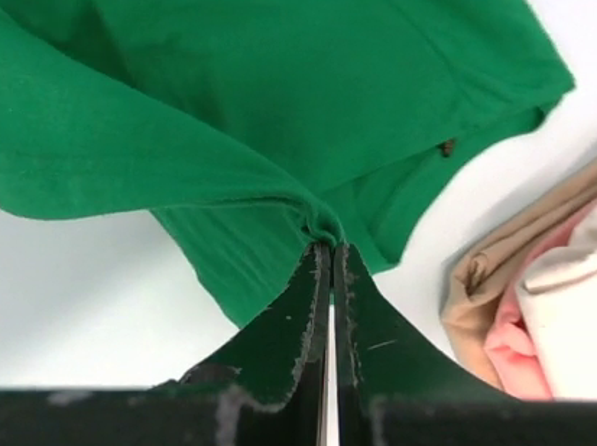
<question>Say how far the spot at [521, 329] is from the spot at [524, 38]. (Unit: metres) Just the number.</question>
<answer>0.181</answer>
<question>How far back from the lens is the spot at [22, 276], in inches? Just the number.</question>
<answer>11.4</answer>
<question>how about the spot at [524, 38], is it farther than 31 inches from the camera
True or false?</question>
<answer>False.</answer>
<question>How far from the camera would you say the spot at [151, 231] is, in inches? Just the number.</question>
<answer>12.2</answer>
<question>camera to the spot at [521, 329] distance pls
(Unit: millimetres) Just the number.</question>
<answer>342</answer>
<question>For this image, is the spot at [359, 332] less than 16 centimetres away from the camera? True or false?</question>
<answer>True.</answer>
